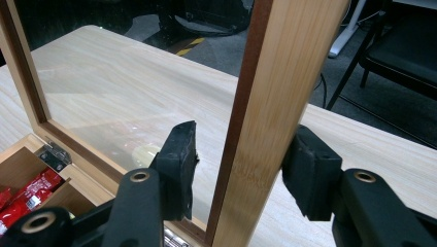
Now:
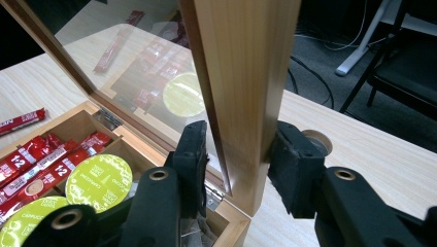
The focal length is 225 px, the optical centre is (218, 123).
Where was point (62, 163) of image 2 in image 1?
out of view
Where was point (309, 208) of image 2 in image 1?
on the gripper
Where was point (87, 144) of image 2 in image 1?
[31, 190]
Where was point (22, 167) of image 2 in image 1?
out of view
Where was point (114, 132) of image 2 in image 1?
[61, 173]
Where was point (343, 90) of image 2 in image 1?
[335, 72]
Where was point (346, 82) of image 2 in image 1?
[338, 64]
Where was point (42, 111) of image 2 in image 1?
out of view
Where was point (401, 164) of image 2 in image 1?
[405, 169]
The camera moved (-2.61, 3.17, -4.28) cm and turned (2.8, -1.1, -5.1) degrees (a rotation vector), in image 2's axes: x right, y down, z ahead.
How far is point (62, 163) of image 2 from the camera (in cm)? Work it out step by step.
Match in image 1: out of view, so can't triangulate
Depth ≈ 20.9 cm
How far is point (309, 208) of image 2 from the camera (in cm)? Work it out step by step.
Match in image 1: it moves with the camera, so can't triangulate
Depth ≈ 7.7 cm
